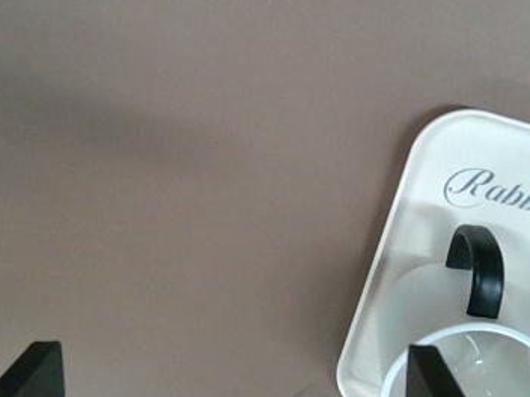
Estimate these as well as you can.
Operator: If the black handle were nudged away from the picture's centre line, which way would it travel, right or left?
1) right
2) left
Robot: 1)
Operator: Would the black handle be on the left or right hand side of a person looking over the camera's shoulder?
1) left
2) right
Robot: 2)
